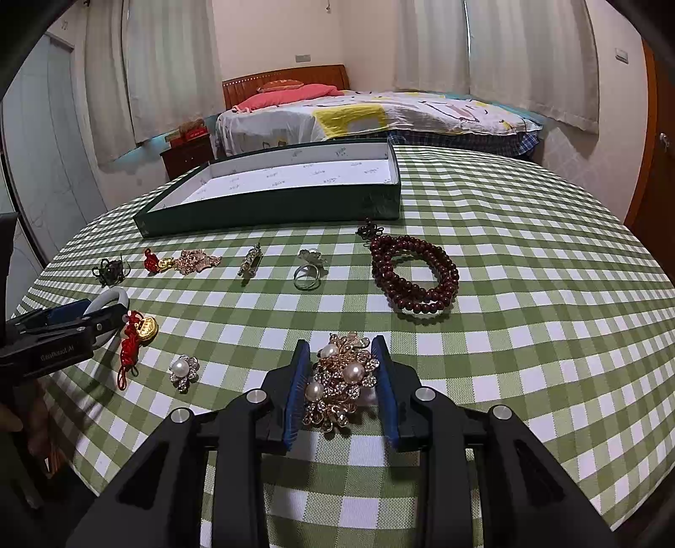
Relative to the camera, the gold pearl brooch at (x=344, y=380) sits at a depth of 4 inches.
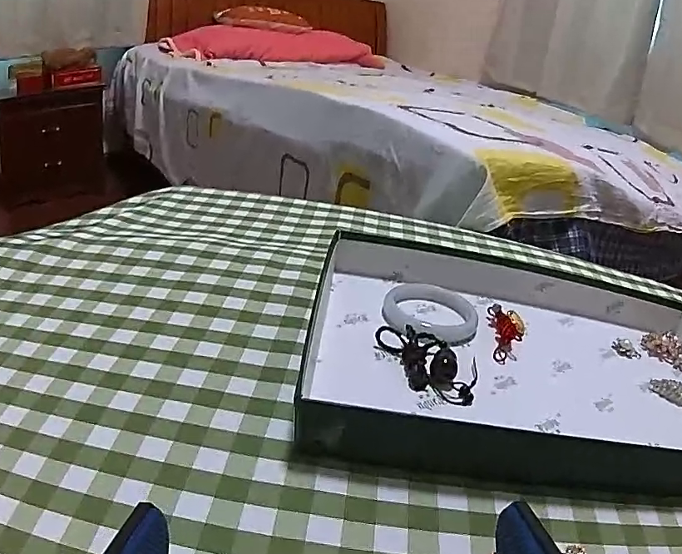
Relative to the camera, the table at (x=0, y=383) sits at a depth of 10 inches.
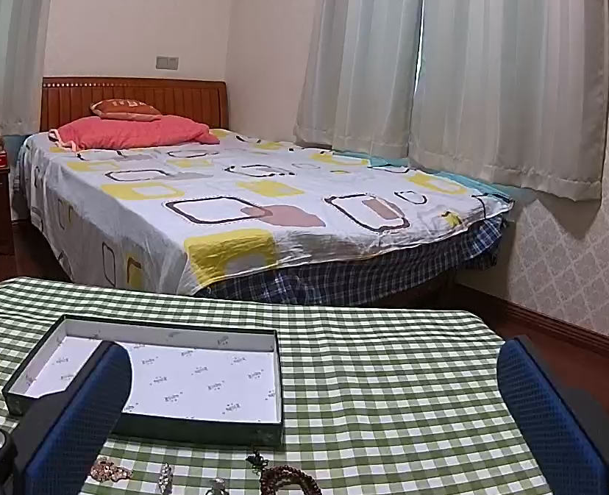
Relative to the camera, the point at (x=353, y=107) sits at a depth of 87 inches.
